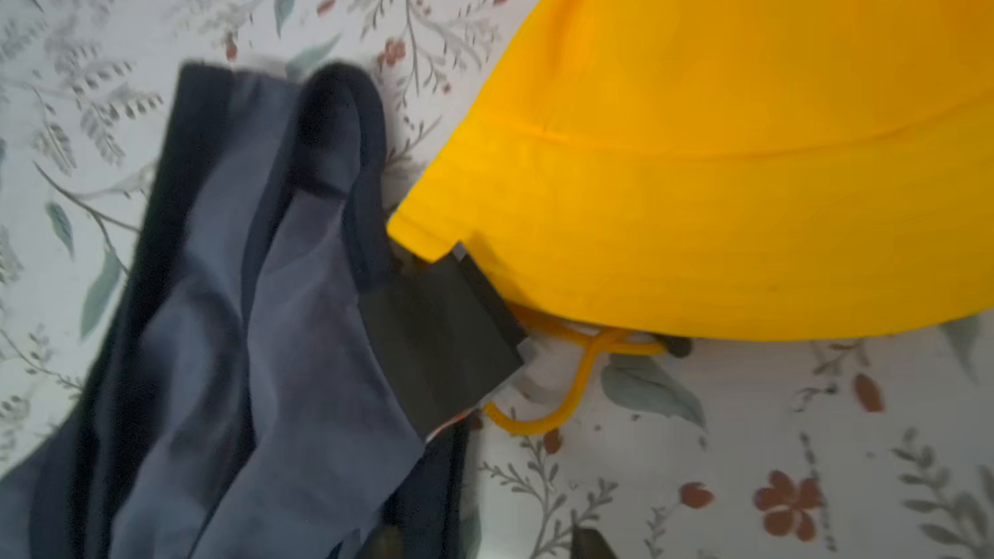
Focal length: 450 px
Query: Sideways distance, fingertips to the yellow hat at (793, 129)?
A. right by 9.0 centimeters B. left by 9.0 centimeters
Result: A
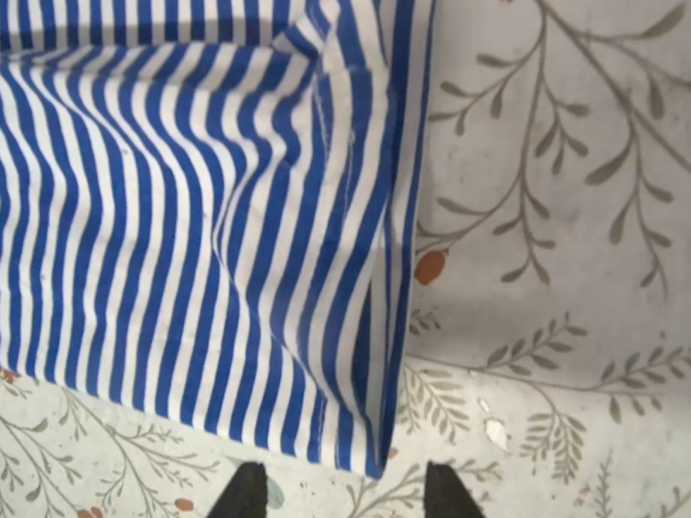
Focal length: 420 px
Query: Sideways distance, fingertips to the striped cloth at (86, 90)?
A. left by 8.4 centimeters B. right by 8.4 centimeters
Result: A
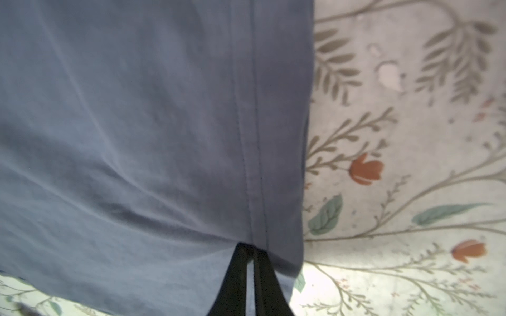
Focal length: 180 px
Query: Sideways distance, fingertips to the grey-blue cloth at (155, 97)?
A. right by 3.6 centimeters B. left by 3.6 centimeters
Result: B
